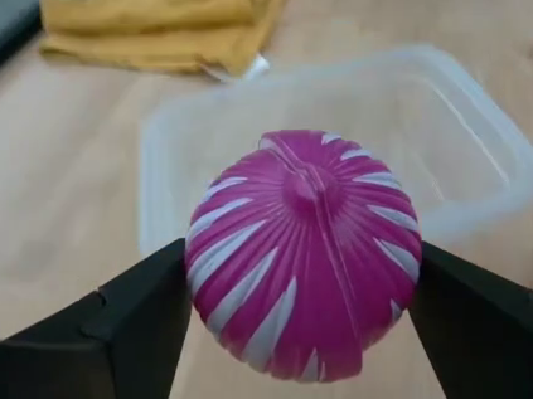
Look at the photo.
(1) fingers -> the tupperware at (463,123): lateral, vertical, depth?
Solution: Approximately 12 cm right, 1 cm up and 17 cm forward.
